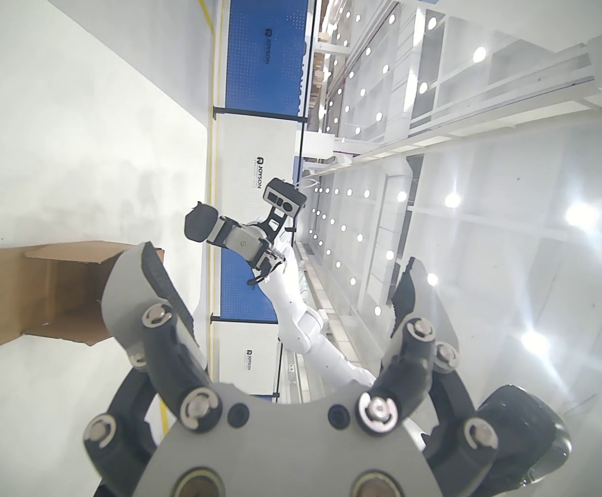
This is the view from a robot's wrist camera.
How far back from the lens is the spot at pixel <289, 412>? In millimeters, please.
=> That's 60 mm.
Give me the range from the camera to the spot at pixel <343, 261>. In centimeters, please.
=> Close to 738.4 cm.
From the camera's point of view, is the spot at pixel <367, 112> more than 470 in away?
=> No.
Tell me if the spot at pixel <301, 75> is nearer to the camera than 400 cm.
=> Yes.
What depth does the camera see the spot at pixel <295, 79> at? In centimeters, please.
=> Approximately 284.1 cm.
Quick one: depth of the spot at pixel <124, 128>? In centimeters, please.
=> Somewhere near 31.9 cm.
